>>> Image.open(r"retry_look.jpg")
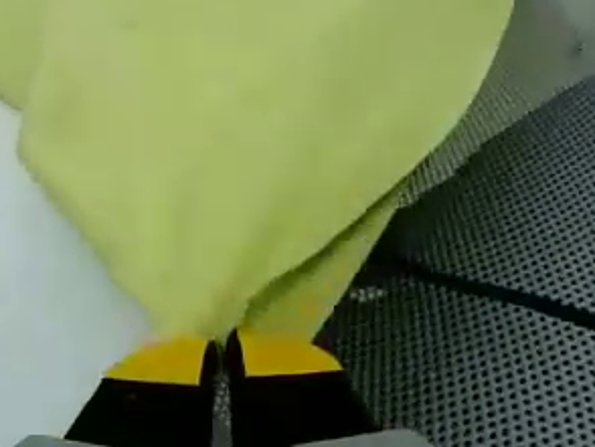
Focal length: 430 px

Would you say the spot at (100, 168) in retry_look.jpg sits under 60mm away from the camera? Nope
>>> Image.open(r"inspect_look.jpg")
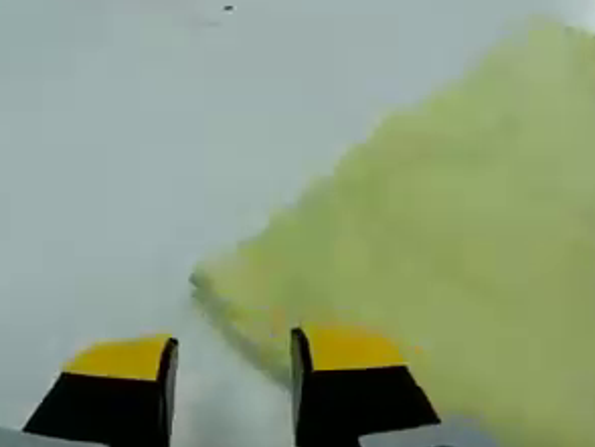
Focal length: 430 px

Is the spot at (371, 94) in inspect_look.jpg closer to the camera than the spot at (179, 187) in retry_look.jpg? Nope
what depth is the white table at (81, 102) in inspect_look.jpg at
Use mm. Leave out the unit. 288
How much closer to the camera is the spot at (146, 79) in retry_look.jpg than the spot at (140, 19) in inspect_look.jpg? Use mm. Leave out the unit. 234
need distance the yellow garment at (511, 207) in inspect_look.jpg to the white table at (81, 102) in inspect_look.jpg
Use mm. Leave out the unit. 297
